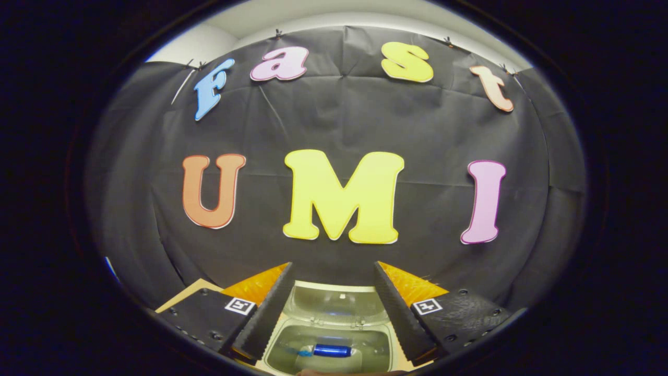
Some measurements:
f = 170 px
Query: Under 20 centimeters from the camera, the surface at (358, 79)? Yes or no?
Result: no
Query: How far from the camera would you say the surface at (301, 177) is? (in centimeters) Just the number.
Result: 47
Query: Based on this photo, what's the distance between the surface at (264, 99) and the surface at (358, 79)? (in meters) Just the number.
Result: 0.32
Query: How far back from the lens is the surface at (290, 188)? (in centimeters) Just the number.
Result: 47
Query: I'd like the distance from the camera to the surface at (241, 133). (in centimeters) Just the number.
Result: 46
